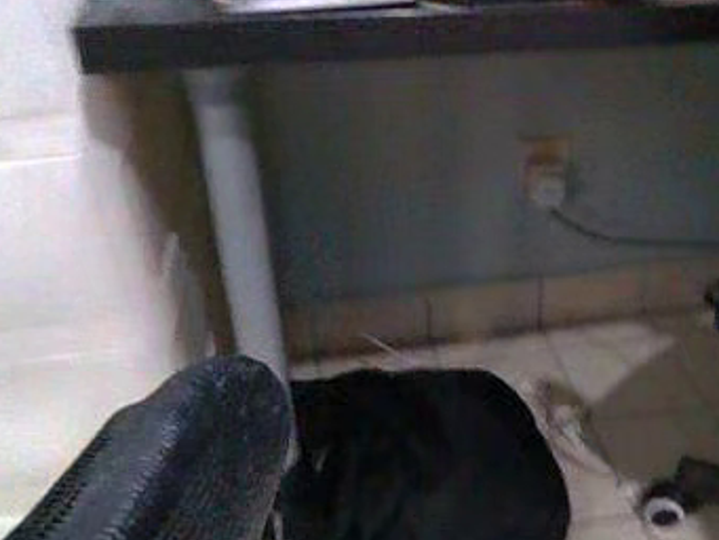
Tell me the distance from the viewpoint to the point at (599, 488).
roughly 41.4 in
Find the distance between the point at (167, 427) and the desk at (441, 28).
roughly 21.8 in
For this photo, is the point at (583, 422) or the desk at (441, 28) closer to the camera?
the desk at (441, 28)
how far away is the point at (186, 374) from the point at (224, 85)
roughly 23.6 in
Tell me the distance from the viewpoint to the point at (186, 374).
roughly 3.7 in
